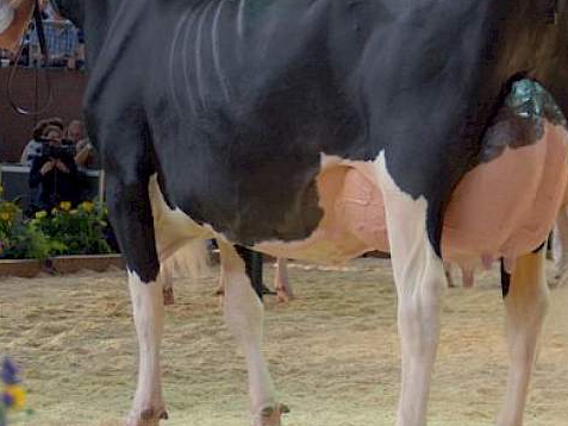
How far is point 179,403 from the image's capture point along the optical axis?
16314 millimetres

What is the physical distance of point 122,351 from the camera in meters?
20.0

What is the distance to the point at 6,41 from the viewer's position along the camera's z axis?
14.6 m

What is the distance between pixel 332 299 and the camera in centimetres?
2689

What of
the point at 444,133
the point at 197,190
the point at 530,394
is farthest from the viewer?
the point at 530,394

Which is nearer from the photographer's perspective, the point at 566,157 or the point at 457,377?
the point at 566,157

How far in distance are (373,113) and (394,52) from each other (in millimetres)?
238

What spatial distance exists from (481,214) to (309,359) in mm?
7938

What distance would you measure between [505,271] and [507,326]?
0.24 meters

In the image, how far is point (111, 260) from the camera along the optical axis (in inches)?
1257

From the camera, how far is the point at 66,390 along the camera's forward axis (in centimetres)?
1683

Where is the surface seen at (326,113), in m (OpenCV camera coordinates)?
(0.16, -0.38, 12.33)

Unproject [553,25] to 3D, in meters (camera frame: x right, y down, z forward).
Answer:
(1.01, -0.71, 12.19)

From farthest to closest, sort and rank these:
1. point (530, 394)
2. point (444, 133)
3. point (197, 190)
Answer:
point (530, 394)
point (197, 190)
point (444, 133)

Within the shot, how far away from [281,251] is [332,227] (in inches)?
20.4

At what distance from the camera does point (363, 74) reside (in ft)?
39.6

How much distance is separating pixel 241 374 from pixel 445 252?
608 centimetres

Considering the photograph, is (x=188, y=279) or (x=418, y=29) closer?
(x=418, y=29)

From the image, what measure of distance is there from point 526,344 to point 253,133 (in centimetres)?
139

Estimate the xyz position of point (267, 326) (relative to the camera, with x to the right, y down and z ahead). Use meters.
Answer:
(-0.12, 0.81, 23.04)

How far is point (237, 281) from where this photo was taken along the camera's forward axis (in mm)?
14892

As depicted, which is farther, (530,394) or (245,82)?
(530,394)

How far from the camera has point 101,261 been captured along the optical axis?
104 feet
